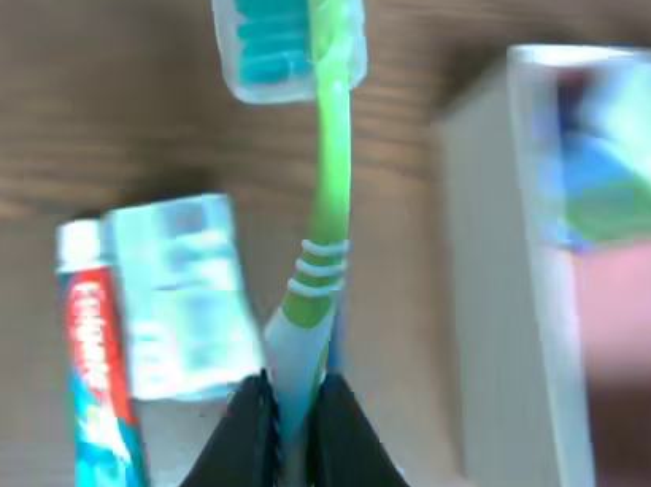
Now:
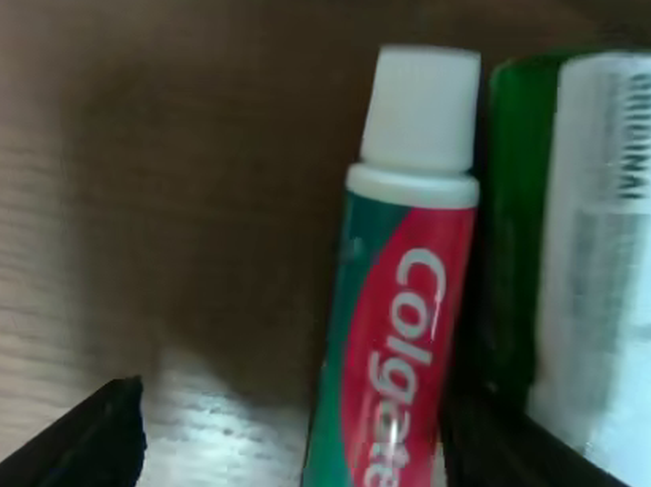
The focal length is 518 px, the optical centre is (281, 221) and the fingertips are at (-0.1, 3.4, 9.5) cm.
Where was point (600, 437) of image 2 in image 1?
[151, 330]
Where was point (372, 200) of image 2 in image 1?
[63, 273]
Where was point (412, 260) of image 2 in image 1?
[82, 287]
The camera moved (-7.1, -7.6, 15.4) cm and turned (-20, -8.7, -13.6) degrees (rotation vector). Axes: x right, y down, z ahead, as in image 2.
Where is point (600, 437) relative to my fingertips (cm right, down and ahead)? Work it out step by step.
Match in image 1: (151, 330)
Lens distortion: small
Corrected for the turn = (151, 330) rotated by (20, 8.7, 13.6) degrees = (233, 125)
Disparity in x = 233 − 600 = -367 px
Pixels from centre = 233 − 281 = -48 px
Depth = (focal length × move right − pixels from centre × move ahead) ÷ disparity = (518 × (-7.1) − (-48) × 15.4) ÷ (-367) = (-3677.8 − (-739.2)) ÷ (-367) = -2938.6 ÷ (-367) = 8.0 cm
Right of the camera = (x − centre x) × depth ÷ focal length = (600 − 281) × 8.0 ÷ 518 = 4.9 cm
Down from the camera = (y − centre y) × depth ÷ focal length = (437 − 221) × 8.0 ÷ 518 = 3.3 cm
Offset = (right, down, depth) − fingertips = (4.9, 3.3, 8.0) − (-0.1, 3.4, 9.5) = (5.0, -0.1, -1.5) cm
Would the fingertips close on that exact spot? no
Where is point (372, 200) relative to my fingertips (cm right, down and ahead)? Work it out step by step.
Match in image 1: (63, 273)
Lens distortion: small
Corrected for the turn = (63, 273) rotated by (20, 8.7, 13.6) degrees = (159, 49)
Disparity in x = 159 − 372 = -213 px
Pixels from centre = 159 − 281 = -122 px
Depth = (focal length × move right − pixels from centre × move ahead) ÷ disparity = (518 × (-7.1) − (-122) × 15.4) ÷ (-213) = (-3677.8 − (-1878.8)) ÷ (-213) = -1799 ÷ (-213) = 8.4 cm
Right of the camera = (x − centre x) × depth ÷ focal length = (372 − 281) × 8.4 ÷ 518 = 1.5 cm
Down from the camera = (y − centre y) × depth ÷ focal length = (200 − 221) × 8.4 ÷ 518 = -0.3 cm
Offset = (right, down, depth) − fingertips = (1.5, -0.3, 8.4) − (-0.1, 3.4, 9.5) = (1.6, -3.7, -1.1) cm
Would the fingertips close on that exact spot? no
